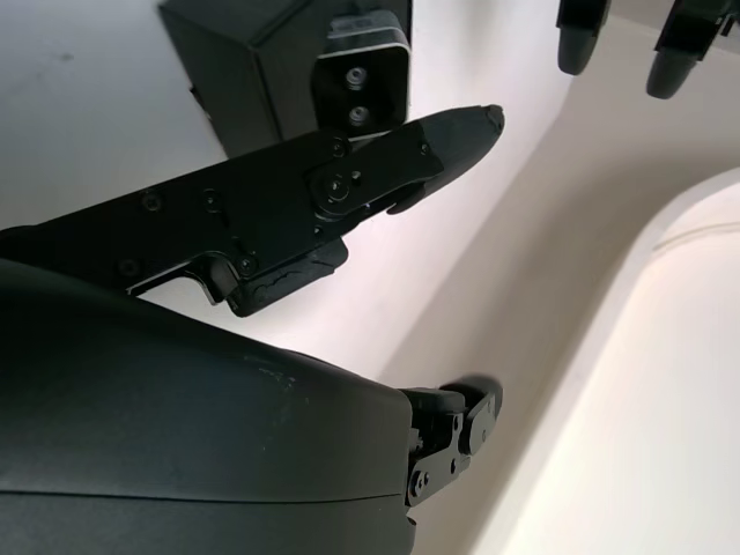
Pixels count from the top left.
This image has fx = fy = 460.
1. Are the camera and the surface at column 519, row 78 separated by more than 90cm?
no
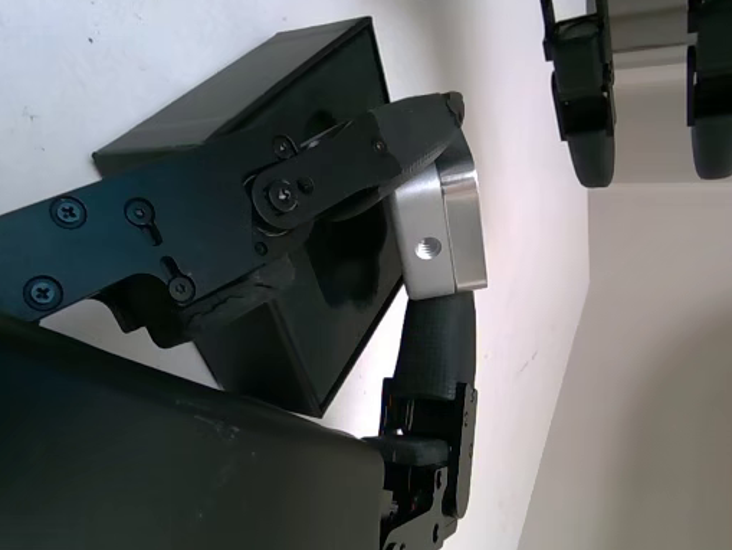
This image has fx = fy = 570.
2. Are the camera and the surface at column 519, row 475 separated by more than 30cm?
yes
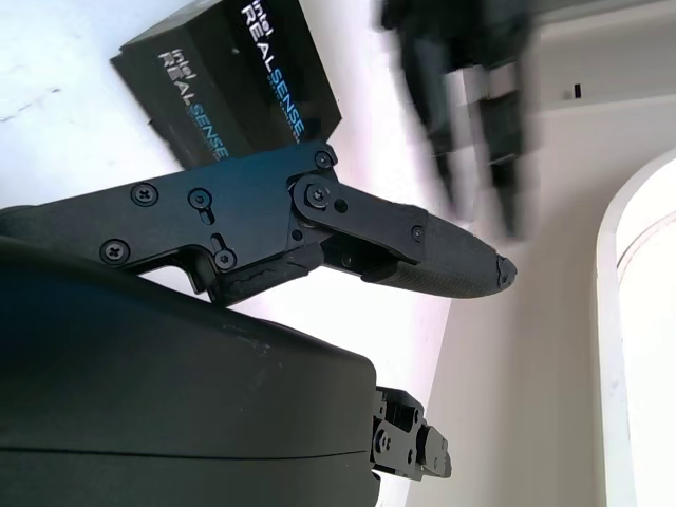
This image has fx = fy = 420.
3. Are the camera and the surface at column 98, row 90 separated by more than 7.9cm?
yes
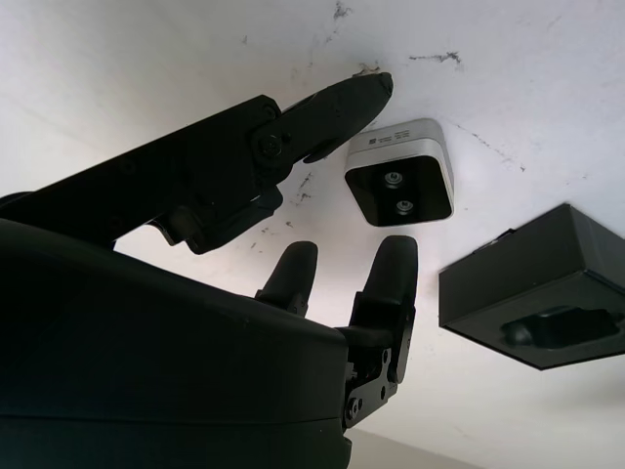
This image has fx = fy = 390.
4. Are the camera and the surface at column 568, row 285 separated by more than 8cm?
yes
